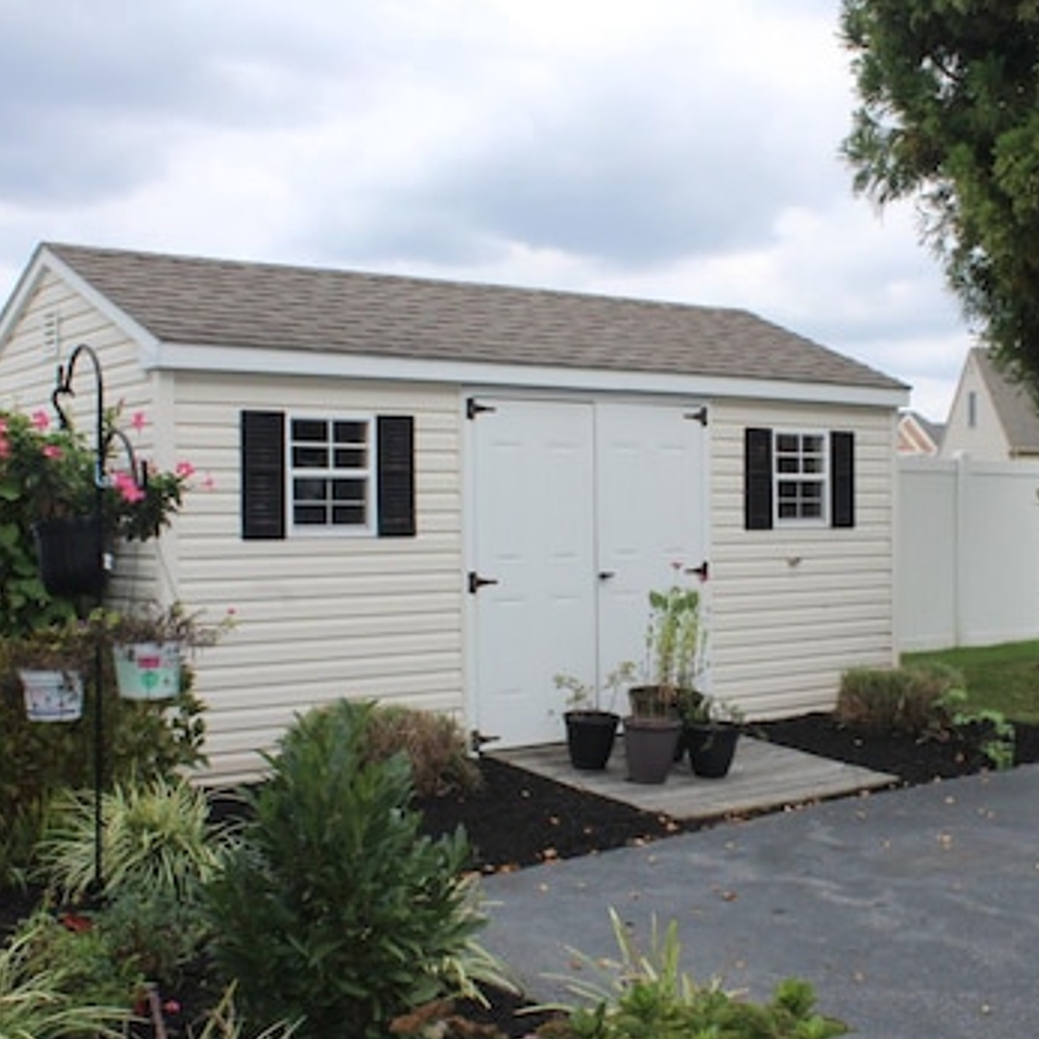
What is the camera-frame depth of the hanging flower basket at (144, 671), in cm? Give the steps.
Edge pixels: (114, 671), (182, 671)
Physical size across the line of sight ≈ 25.5 cm
Size in the image = 182 − 114 = 68 px
Focal length ≈ 1370 px
Depth = focal length × physical size / size in the image = 1370 × 25.5 / 68 = 513.8 cm
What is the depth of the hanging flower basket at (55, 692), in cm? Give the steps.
Edge pixels: (22, 696), (83, 696)
Physical size across the line of sight ≈ 23.4 cm
Size in the image = 83 − 22 = 61 px
Depth = focal length × physical size / size in the image = 1370 × 23.4 / 61 = 525.5 cm
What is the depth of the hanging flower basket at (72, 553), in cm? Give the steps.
Edge pixels: (72, 517), (72, 599)
Physical size across the line of sight ≈ 31.2 cm
Size in the image = 599 − 517 = 82 px
Depth = focal length × physical size / size in the image = 1370 × 31.2 / 82 = 521.3 cm
